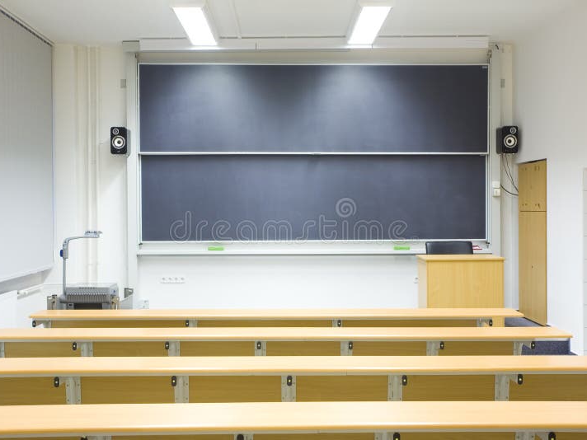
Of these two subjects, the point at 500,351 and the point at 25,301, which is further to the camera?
the point at 25,301

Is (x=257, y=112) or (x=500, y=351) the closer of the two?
(x=500, y=351)

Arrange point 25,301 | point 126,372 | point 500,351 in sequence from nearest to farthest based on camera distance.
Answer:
1. point 126,372
2. point 500,351
3. point 25,301

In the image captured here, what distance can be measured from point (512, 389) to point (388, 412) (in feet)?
3.26

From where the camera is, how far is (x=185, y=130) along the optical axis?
18.7 ft

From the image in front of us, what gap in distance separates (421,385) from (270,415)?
938 millimetres

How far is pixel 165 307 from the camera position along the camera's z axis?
18.9 feet

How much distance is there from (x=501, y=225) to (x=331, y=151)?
2.27 meters

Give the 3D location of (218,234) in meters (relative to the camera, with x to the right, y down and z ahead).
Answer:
(-0.88, 0.17, 5.76)

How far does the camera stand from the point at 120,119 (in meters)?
5.83

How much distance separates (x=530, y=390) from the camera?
2258 mm

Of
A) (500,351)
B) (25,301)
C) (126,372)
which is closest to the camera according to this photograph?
(126,372)

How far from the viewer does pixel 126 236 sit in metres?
5.83

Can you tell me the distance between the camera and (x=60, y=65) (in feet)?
19.1

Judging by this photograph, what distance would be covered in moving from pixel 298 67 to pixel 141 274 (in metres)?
3.09

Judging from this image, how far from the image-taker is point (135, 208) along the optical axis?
571 centimetres

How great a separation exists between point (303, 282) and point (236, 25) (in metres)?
3.02

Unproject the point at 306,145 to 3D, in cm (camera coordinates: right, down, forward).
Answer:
(15, -88, 573)

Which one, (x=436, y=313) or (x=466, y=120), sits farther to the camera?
(x=466, y=120)

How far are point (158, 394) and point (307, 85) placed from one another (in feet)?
14.2

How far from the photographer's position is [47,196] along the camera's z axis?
5563 mm

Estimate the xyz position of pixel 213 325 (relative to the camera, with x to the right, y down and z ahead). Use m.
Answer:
(-0.55, 0.73, 3.36)

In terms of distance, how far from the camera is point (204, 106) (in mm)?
5697
